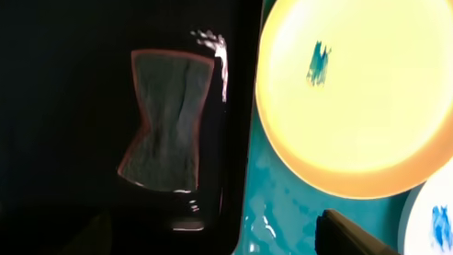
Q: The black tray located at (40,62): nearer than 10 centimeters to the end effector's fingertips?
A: No
